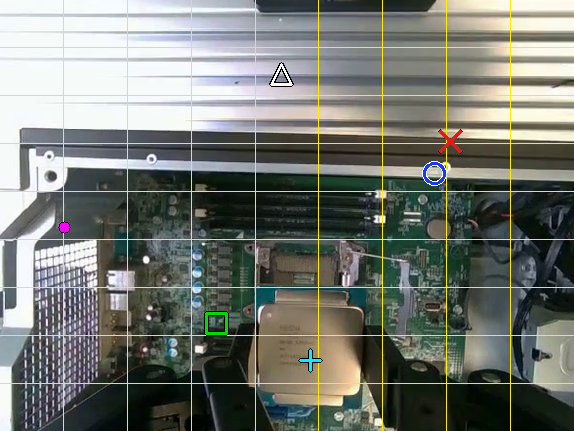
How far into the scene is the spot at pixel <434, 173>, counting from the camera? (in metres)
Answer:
roughly 0.185 m
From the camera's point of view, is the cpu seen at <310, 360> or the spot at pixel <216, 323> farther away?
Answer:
the spot at pixel <216, 323>
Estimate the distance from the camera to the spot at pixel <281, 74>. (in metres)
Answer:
roughly 0.349 m
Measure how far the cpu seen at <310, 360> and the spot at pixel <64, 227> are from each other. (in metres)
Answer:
roughly 0.172 m
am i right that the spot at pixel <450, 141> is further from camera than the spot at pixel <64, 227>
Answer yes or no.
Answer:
no
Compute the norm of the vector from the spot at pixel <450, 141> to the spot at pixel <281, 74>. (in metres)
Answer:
roughly 0.207 m
